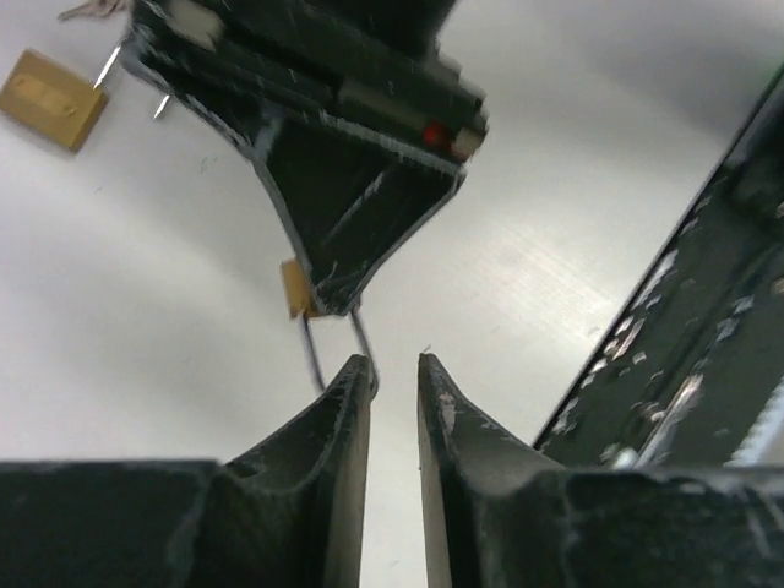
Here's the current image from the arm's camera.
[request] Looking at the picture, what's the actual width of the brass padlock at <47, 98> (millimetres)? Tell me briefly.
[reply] The breadth of the brass padlock at <47, 98> is about 68 millimetres.
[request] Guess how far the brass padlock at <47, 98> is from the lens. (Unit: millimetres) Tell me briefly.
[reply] The distance between the lens and the brass padlock at <47, 98> is 374 millimetres.
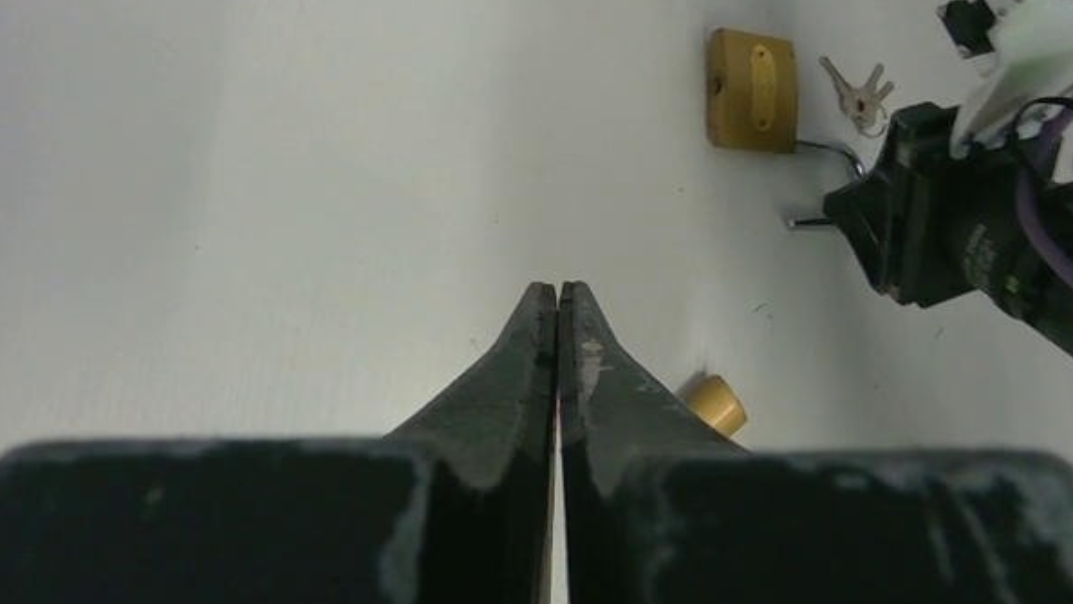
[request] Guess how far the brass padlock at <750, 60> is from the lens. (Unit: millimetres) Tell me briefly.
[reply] The distance between the lens and the brass padlock at <750, 60> is 436 millimetres.
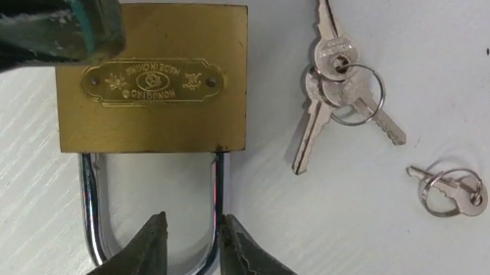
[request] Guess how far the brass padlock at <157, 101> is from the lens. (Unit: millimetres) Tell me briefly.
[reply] The distance between the lens and the brass padlock at <157, 101> is 143 millimetres.
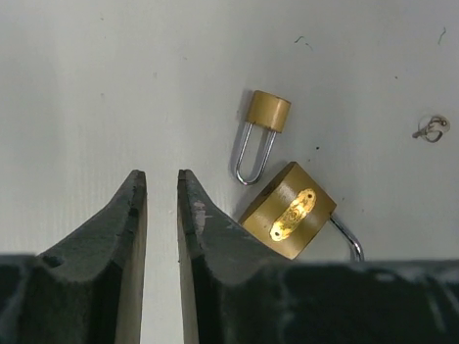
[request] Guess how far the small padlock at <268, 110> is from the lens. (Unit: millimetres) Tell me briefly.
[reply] The distance between the lens and the small padlock at <268, 110> is 328 millimetres.
